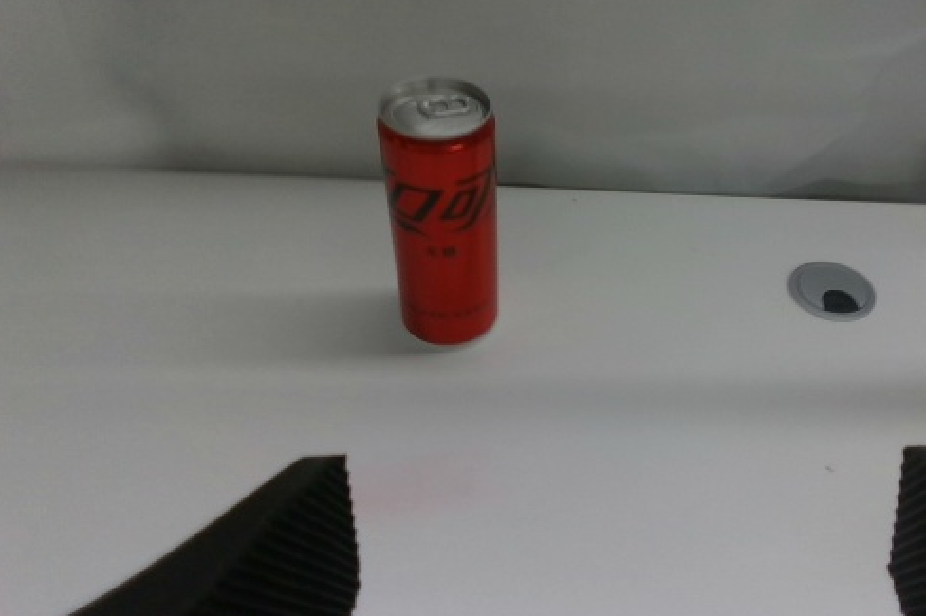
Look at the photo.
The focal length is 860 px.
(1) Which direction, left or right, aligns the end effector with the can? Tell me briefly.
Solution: Looks like left.
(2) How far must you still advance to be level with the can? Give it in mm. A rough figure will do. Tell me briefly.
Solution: About 312 mm along the axis.
